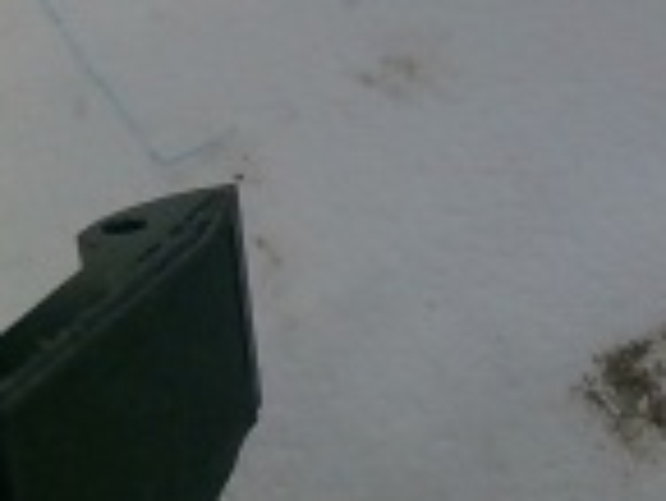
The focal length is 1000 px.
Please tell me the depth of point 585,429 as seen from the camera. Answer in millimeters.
143 mm
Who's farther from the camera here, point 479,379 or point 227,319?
Point 479,379
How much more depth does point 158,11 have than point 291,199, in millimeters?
27 mm
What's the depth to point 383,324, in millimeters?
157 mm
